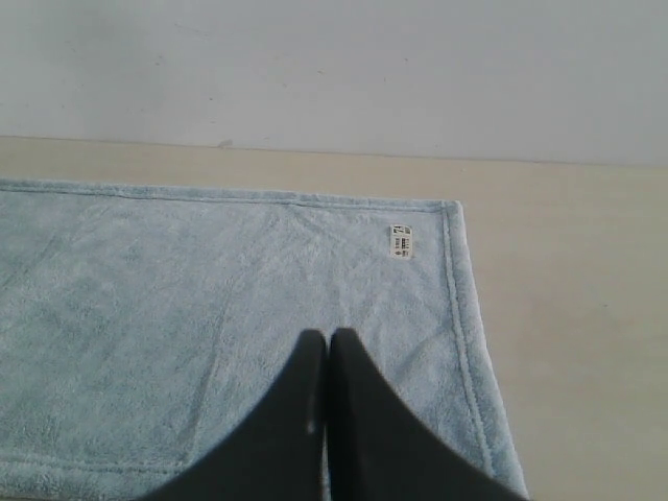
nearer the camera, pixel <348, 244> or pixel <664, 436>: pixel <664, 436>
pixel <140, 435> camera depth (inches): 12.3
lens-to-pixel <509, 243> distance (inches): 19.7
pixel <498, 479> depth (from camera) (inches): 11.4
depth to pixel <442, 212> (inches): 21.4
measured depth of pixel <603, 62> (inches): 22.9
straight-line distance pixel <348, 244> to pixel <442, 212> (inches): 4.7
